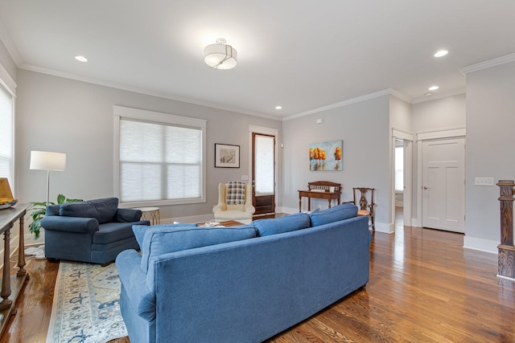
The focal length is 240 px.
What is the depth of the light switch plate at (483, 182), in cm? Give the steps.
Edge pixels: (474, 181), (494, 181)
Actual span ≈ 30.3 cm
Span in the image = 494 - 474 = 20 px
Depth = focal length · actual span / span in the image = 240 · 30.3 / 20 = 363.6 cm
